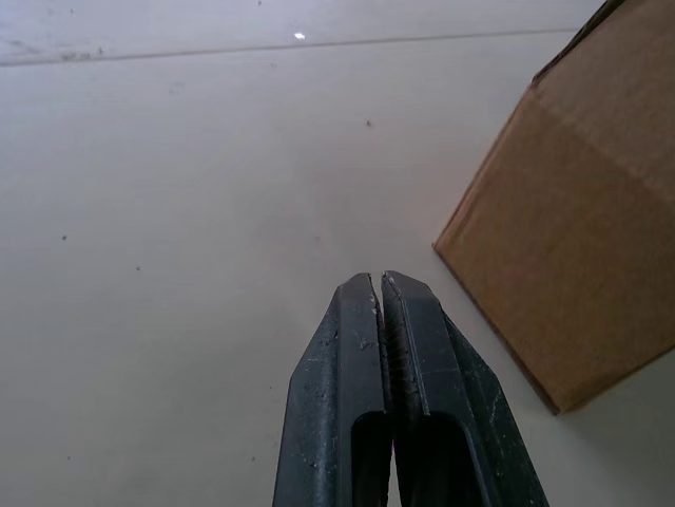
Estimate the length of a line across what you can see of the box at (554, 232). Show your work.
Physical span ≈ 10.1 cm
Endpoints: (554, 58), (554, 410)
Apparent span = 410 − 58 = 352 px
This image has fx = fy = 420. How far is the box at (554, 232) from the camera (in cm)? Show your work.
Depth = focal length × physical span / apparent span = 420 × 10.1 / 352 = 12.1 cm
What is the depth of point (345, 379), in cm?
6.3
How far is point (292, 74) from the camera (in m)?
0.202
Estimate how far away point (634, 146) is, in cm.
9.6
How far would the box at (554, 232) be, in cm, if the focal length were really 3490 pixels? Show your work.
Depth = focal length × physical span / apparent span = 3490 × 10.1 / 352 = 100.1 cm
